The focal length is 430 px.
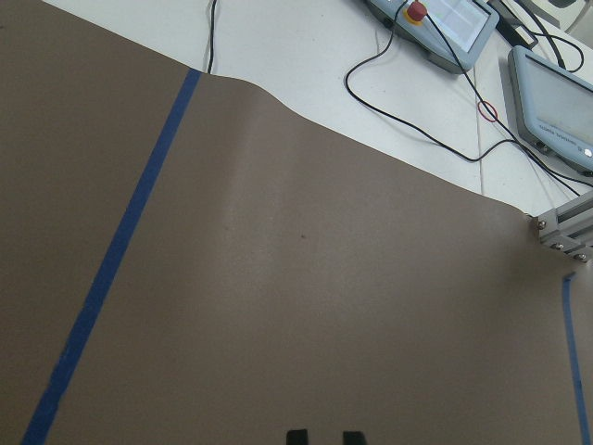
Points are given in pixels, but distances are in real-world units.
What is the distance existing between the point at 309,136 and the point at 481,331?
222 mm

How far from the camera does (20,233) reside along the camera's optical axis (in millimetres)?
254

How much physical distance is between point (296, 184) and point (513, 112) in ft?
1.829

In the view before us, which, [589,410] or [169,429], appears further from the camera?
[589,410]

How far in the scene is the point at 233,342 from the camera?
0.908ft

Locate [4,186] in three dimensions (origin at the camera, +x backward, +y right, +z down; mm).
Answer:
(-261, -178, -23)

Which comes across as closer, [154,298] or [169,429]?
[169,429]

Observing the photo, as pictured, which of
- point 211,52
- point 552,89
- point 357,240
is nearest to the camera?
point 357,240

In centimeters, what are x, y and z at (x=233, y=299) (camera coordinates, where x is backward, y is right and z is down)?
(-28.9, -4.2, 5.0)

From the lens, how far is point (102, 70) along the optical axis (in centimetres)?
32.5

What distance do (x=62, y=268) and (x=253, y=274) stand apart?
119 millimetres

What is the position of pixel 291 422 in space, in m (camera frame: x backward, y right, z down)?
(-0.270, -0.003, 0.123)

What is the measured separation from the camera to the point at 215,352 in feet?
0.884

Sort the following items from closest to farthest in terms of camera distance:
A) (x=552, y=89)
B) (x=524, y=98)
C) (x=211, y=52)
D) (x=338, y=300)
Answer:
(x=338, y=300)
(x=211, y=52)
(x=524, y=98)
(x=552, y=89)

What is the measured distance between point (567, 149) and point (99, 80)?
2.285ft

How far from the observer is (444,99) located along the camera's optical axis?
2.203 ft

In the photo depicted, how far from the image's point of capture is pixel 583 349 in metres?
0.404

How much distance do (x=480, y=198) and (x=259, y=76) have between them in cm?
29.9

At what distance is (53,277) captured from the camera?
25.1cm

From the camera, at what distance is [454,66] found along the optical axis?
2.266ft

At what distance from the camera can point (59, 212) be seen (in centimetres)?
26.8

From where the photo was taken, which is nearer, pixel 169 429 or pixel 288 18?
pixel 169 429

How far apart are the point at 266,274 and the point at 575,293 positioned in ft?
1.086
